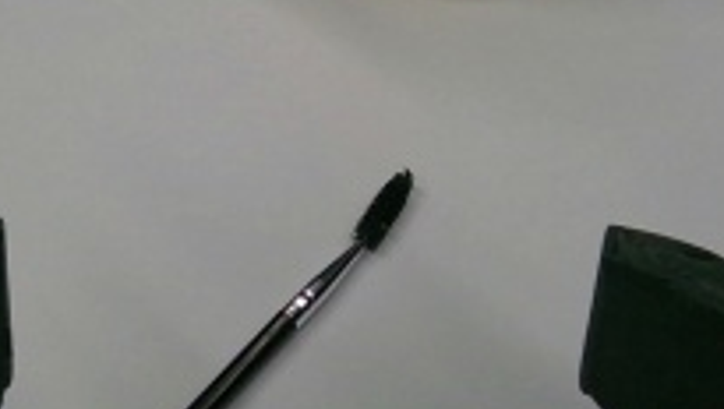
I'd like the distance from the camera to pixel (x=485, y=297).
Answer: approximately 0.193 m
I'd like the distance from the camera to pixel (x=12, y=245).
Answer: approximately 0.192 m
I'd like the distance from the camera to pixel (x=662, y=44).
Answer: approximately 0.264 m
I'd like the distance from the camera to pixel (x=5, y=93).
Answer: approximately 0.232 m
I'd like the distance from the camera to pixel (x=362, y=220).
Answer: approximately 0.202 m
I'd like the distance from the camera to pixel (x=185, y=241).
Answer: approximately 0.197 m
